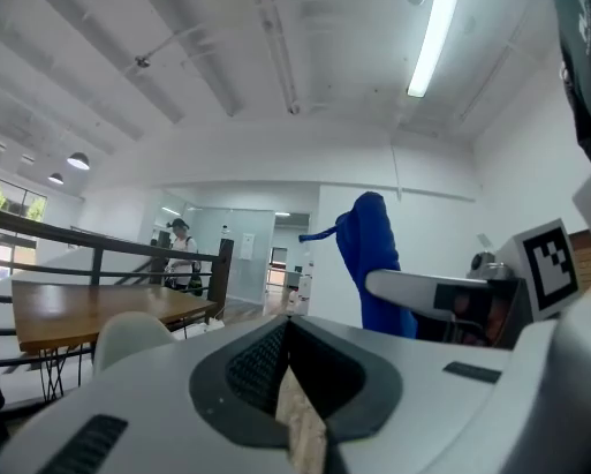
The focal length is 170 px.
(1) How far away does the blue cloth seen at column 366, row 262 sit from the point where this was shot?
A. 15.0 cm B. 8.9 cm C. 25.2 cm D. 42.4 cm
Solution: A
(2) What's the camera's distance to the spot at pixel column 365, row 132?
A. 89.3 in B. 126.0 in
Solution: A
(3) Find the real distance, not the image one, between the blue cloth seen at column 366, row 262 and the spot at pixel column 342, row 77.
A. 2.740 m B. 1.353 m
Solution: A
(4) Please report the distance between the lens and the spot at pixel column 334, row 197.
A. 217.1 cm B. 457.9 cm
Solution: A
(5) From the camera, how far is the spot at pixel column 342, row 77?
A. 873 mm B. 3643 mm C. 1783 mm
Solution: C
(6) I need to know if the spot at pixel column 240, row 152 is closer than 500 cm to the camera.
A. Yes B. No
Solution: A
